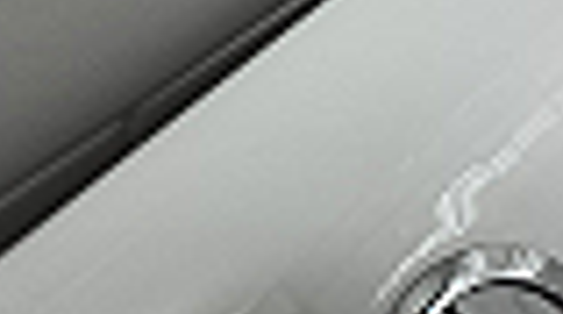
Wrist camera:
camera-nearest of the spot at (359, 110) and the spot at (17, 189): spot at (17, 189)
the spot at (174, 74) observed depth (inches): 7
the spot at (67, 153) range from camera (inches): 7
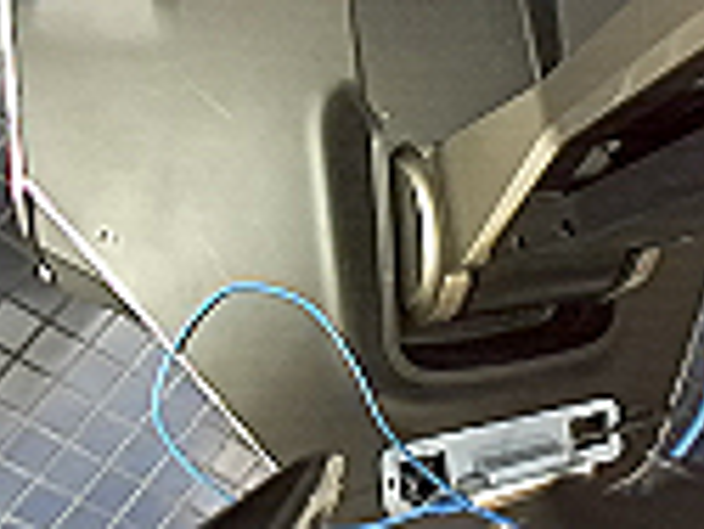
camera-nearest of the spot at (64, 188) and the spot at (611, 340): spot at (64, 188)
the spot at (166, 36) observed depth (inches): 14
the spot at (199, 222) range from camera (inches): 14
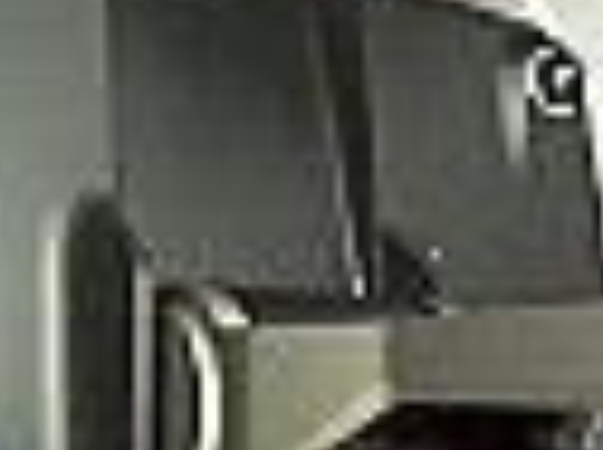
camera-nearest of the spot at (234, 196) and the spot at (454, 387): spot at (454, 387)
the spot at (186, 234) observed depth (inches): 21
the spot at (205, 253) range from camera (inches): 21
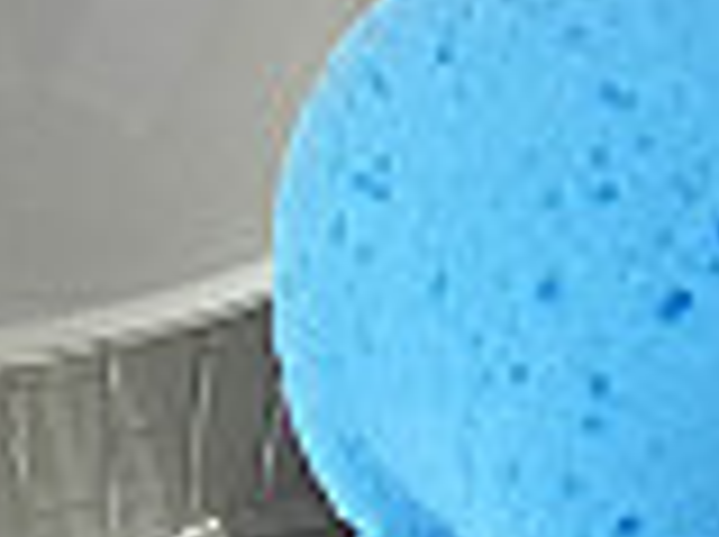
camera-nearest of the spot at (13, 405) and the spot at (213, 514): spot at (13, 405)
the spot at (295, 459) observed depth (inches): 37
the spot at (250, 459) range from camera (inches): 36
